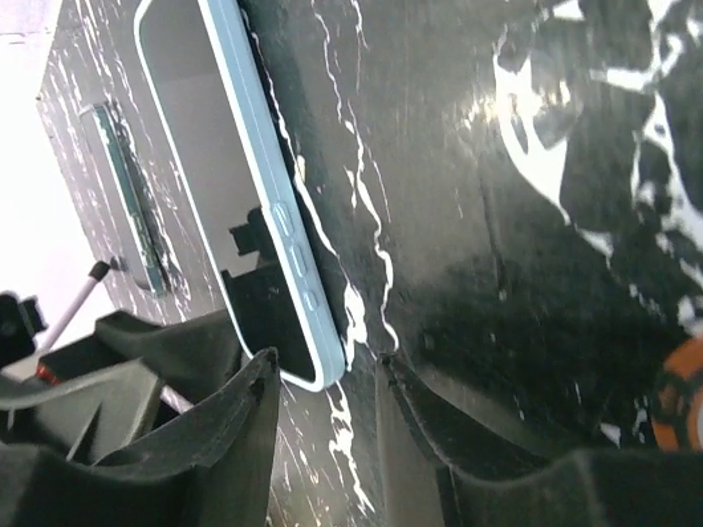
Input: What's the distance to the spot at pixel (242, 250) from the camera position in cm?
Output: About 19.5 centimetres.
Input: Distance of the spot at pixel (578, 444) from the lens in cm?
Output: 10.8 centimetres.
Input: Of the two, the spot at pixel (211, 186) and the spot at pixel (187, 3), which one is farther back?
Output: The spot at pixel (211, 186) is the more distant one.
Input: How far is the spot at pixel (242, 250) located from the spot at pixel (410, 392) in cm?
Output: That's roughly 10.8 centimetres.
